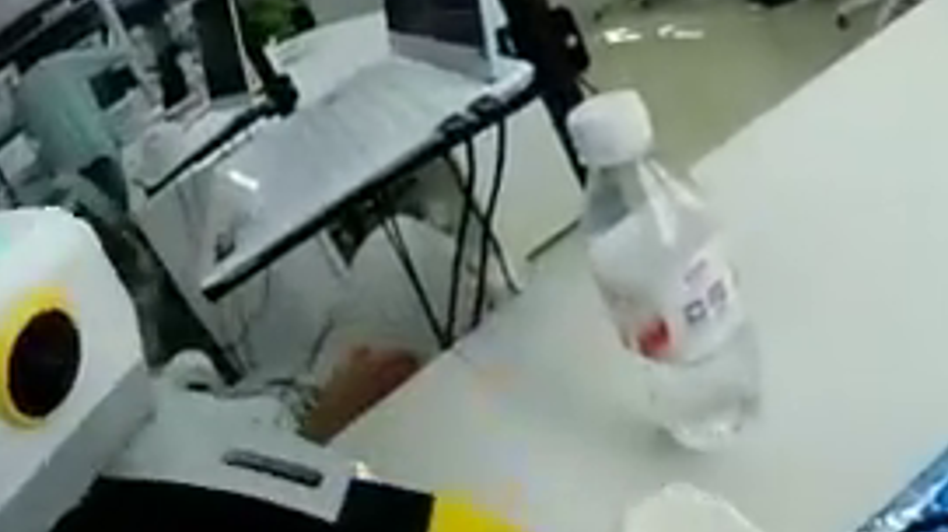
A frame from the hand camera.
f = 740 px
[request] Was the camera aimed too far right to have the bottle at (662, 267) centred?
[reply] no
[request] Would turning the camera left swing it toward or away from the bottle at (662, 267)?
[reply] away from
